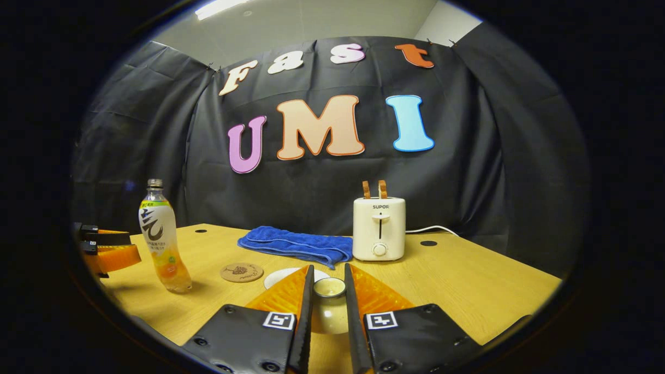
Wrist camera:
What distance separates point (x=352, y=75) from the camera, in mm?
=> 733 millimetres
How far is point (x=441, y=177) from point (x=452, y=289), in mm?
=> 523 millimetres
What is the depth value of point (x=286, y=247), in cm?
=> 45.6 centimetres
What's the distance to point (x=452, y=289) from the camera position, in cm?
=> 20.6 centimetres
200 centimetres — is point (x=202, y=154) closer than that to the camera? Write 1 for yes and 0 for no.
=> 1
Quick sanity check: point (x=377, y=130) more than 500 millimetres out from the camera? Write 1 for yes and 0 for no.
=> 1
